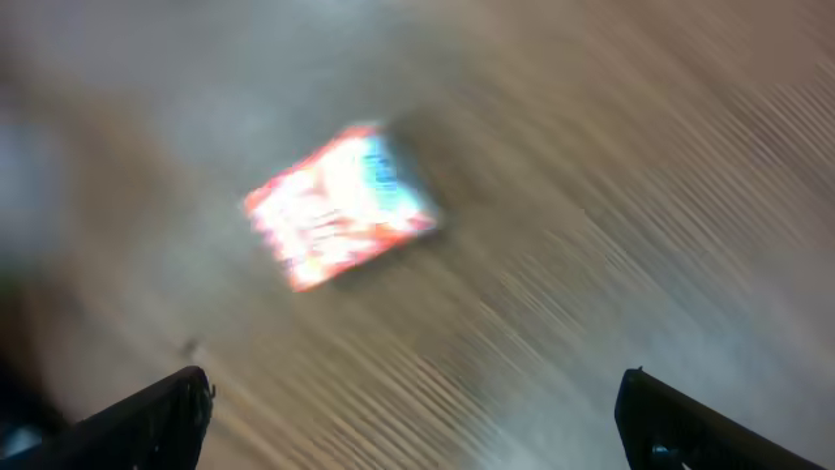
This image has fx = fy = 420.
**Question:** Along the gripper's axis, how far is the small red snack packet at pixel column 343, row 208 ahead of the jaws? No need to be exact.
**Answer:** 9 centimetres

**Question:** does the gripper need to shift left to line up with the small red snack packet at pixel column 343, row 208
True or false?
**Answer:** true

